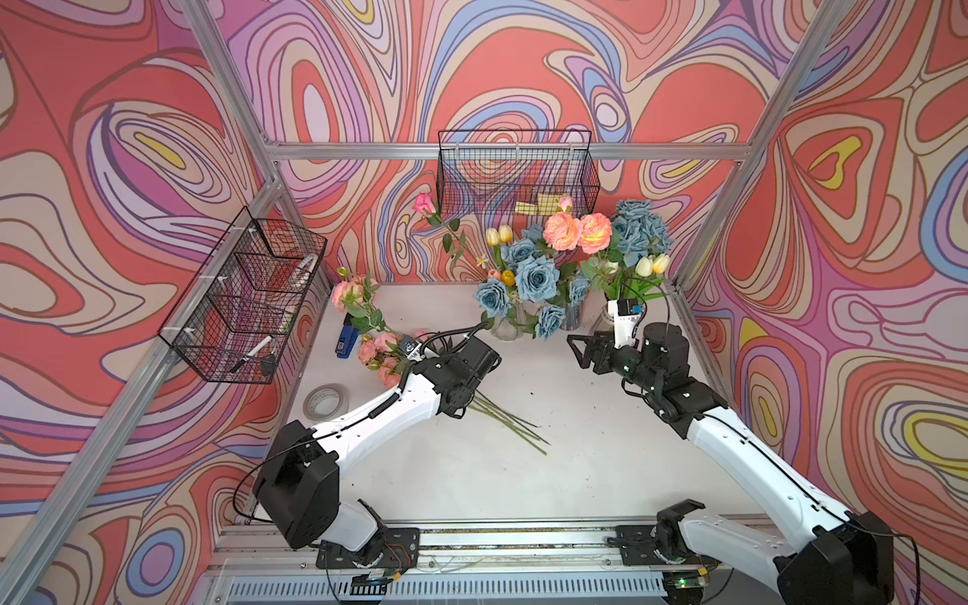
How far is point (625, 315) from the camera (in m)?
0.675
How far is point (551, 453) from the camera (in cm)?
87.1
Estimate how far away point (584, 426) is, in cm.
91.4
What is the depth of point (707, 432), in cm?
52.4
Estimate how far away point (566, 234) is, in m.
0.701
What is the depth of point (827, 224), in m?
0.727
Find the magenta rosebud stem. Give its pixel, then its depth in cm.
(424, 204), 83.6 cm
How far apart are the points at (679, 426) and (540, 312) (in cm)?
33.0
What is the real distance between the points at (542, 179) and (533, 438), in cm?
67.8
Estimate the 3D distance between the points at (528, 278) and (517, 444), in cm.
41.9
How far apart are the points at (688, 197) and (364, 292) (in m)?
0.927
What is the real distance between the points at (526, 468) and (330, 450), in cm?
54.1
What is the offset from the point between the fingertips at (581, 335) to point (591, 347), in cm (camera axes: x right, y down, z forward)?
-0.6, 1.7, -9.8
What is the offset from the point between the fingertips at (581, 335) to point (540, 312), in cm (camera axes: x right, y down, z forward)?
-9.0, -4.9, -1.4
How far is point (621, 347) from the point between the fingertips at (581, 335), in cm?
11.0
